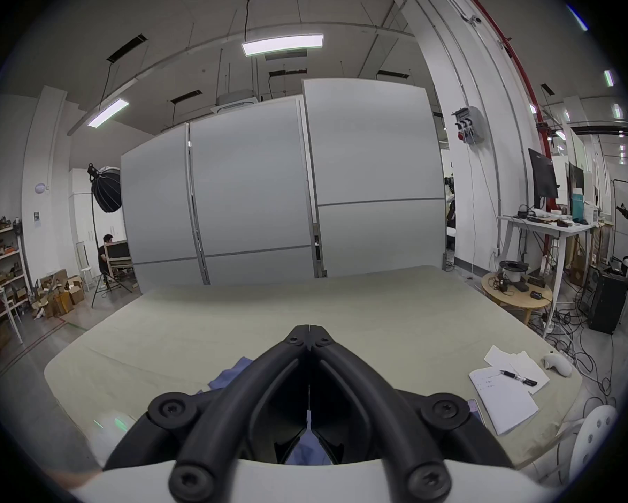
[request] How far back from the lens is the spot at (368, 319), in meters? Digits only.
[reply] 0.72
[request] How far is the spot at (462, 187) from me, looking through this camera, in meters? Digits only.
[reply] 1.78
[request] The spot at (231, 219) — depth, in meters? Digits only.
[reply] 1.49
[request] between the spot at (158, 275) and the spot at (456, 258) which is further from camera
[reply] spot at (456, 258)
